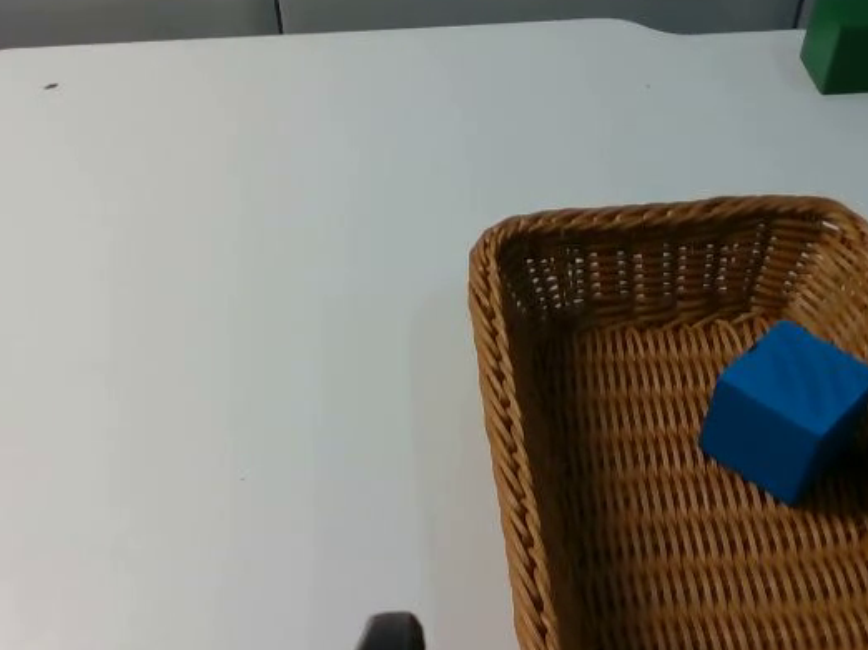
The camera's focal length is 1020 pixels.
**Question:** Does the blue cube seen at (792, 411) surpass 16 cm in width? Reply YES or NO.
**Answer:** NO.

